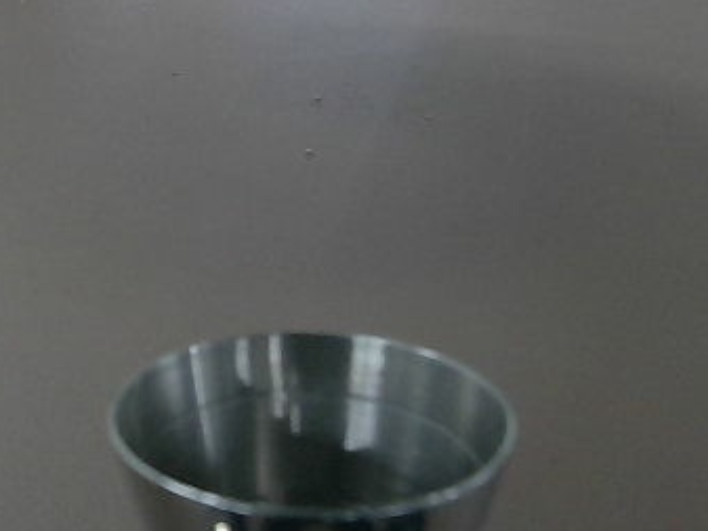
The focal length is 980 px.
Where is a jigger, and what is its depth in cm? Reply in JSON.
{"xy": [314, 473], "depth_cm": 14.0}
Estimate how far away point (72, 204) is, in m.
0.495
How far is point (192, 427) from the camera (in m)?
0.135
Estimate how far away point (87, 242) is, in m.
0.467
